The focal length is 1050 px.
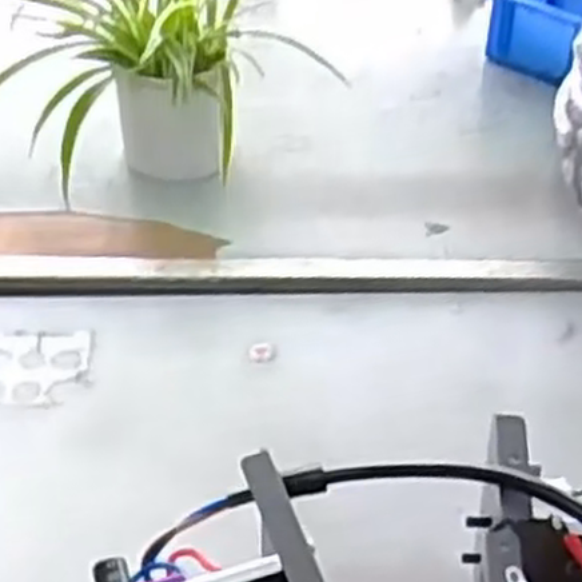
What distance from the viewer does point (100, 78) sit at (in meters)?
0.83

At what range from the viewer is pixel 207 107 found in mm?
832

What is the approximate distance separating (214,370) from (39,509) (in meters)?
0.16

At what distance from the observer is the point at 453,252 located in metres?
0.84

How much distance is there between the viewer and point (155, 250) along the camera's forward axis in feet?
2.73

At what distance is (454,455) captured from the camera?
68.6 cm

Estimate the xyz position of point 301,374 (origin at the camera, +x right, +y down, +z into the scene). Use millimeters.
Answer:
(7, 60, 739)

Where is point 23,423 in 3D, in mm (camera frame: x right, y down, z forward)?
(-180, 90, 707)

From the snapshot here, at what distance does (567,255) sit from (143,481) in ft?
1.28

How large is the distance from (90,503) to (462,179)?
44.6cm

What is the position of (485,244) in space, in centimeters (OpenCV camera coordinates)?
(15.6, -3.6, 85.1)

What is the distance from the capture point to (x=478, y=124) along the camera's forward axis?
3.209 ft

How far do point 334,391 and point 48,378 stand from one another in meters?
0.20

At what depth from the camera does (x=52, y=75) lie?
2.738ft

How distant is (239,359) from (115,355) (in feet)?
0.29

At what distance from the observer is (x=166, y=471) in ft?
2.24

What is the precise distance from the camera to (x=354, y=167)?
0.91 metres

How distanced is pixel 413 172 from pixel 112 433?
1.217ft
